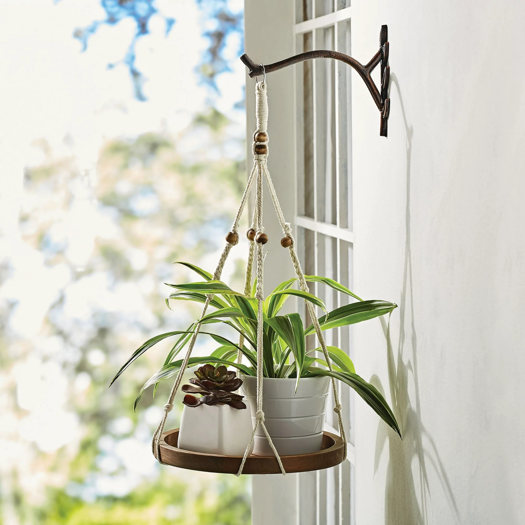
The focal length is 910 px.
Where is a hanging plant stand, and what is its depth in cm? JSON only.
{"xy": [258, 357], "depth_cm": 144.4}
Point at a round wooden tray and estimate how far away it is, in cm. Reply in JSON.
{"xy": [253, 461], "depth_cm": 142.3}
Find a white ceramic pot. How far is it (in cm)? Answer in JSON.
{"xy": [288, 413], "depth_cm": 149.5}
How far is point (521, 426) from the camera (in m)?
1.13
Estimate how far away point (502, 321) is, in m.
1.17
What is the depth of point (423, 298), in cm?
140.1
